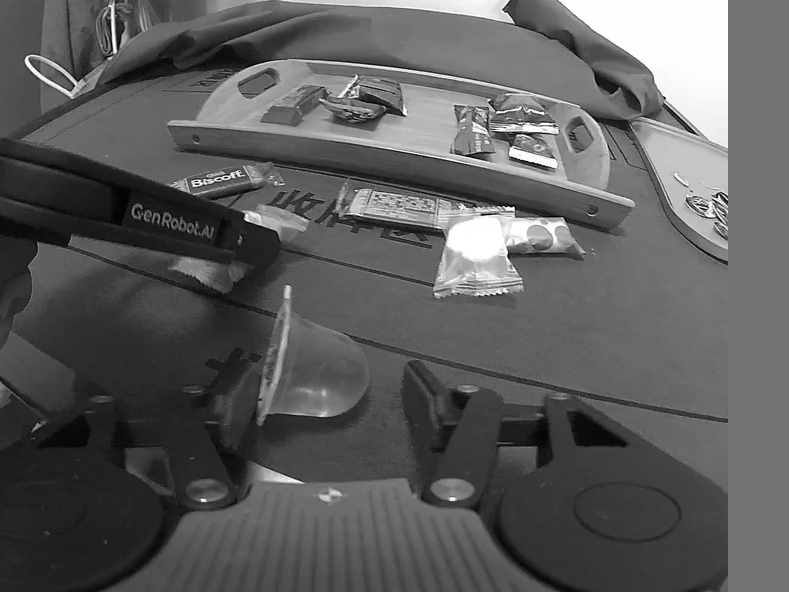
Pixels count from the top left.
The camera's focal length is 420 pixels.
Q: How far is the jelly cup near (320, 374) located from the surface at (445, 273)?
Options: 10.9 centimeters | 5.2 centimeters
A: 10.9 centimeters
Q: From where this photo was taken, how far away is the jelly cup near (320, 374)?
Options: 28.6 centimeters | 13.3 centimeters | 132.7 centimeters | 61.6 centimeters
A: 13.3 centimeters
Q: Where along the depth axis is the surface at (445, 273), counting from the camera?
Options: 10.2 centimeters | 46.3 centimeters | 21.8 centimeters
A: 21.8 centimeters
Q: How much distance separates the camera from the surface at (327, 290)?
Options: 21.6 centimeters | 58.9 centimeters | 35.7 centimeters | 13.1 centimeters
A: 21.6 centimeters
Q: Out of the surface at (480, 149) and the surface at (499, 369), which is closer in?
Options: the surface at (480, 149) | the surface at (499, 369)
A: the surface at (499, 369)
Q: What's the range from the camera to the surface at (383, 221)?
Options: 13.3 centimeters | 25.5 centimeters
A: 25.5 centimeters
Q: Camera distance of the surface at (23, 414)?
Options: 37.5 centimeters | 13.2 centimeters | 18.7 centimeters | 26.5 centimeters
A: 13.2 centimeters
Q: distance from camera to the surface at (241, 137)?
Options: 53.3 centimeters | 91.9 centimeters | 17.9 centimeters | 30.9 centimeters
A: 30.9 centimeters
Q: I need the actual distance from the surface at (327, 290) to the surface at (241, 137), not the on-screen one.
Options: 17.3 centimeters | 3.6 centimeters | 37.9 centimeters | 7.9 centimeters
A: 17.3 centimeters
